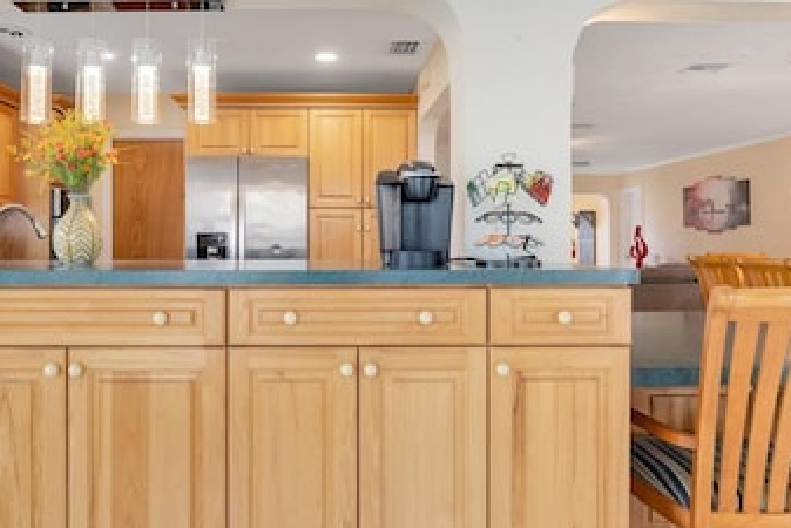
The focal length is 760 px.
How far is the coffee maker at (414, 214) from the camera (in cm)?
219.1
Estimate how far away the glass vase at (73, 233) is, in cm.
227.0
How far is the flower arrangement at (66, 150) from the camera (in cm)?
224.2
